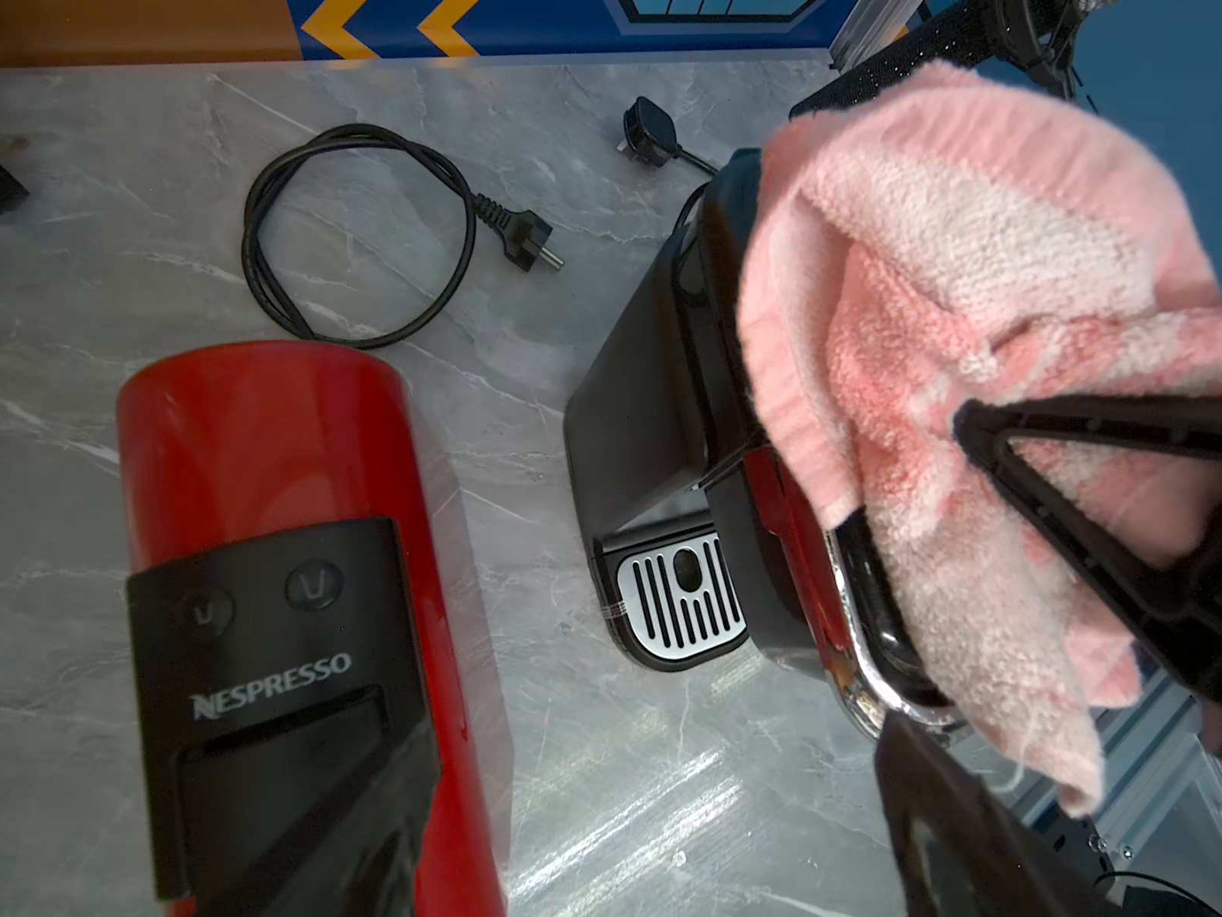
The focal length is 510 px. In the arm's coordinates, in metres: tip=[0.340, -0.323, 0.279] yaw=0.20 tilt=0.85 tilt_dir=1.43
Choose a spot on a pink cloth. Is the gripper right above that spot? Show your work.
Pink cloth: pixel (974, 277)
Going straight down, the gripper lands at: (514, 664)
Offset right in the picture ≈ 0.065 m
Offset up in the picture ≈ 0.090 m
Picture right, in the arm's axes = (cos(yaw), sin(yaw)) = (cos(0.20), sin(0.20)) = (0.980, 0.199)
Picture up, in the arm's axes = (-sin(yaw), cos(yaw)) = (-0.199, 0.980)
Move = offset right * picture right + offset up * picture up = 0.065 * (0.980, 0.199) + 0.090 * (-0.199, 0.980) = (0.046, 0.101) m
Goal = tip + move = (0.340, -0.323) + (0.046, 0.101) = (0.386, -0.222) m
Distance to move = sqrt(0.046^2 + 0.101^2) = 0.111 m
Lined up (within 0.02 m)? 0.111 >= 0.02, so no
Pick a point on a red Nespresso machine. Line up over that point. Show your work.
Red Nespresso machine: pixel (259, 444)
Going straight down, the gripper lands at: (514, 664)
Offset right in the picture ≈ -0.094 m
Offset up in the picture ≈ 0.065 m
Picture right, in the arm's axes = (cos(yaw), sin(yaw)) = (cos(0.20), sin(0.20)) = (0.980, 0.199)
Picture up, in the arm's axes = (-sin(yaw), cos(yaw)) = (-0.199, 0.980)
Move = offset right * picture right + offset up * picture up = -0.094 * (0.980, 0.199) + 0.065 * (-0.199, 0.980) = (-0.105, 0.045) m
Goal = tip + move = (0.340, -0.323) + (-0.105, 0.045) = (0.235, -0.278) m
Distance to move = sqrt((-0.105)^2 + 0.045^2) = 0.114 m
Lined up before moving (within 0.02 m)? 0.114 >= 0.02, so no
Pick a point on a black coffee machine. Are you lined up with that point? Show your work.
Black coffee machine: pixel (649, 413)
Going straight down, the gripper lands at: (514, 664)
Offset right in the picture ≈ 0.036 m
Offset up in the picture ≈ 0.108 m
Picture right, in the arm's axes = (cos(yaw), sin(yaw)) = (cos(0.20), sin(0.20)) = (0.980, 0.199)
Picture up, in the arm's axes = (-sin(yaw), cos(yaw)) = (-0.199, 0.980)
Move = offset right * picture right + offset up * picture up = 0.036 * (0.980, 0.199) + 0.108 * (-0.199, 0.980) = (0.014, 0.113) m
Goal = tip + move = (0.340, -0.323) + (0.014, 0.113) = (0.354, -0.210) m
Distance to move = sqrt(0.014^2 + 0.113^2) = 0.114 m
Lined up (within 0.02 m)? 0.114 >= 0.02, so no
